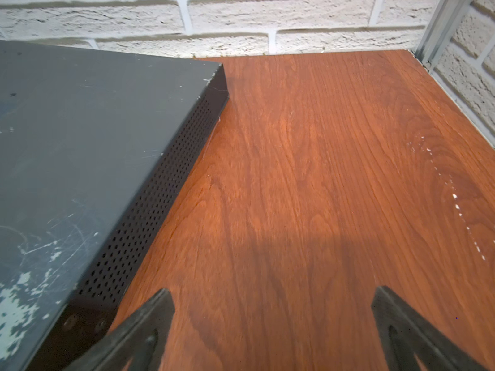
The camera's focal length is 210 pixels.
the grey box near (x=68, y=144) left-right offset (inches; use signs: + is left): +6.9
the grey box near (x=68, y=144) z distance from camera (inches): 6.8
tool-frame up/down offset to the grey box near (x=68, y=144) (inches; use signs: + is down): -1.5
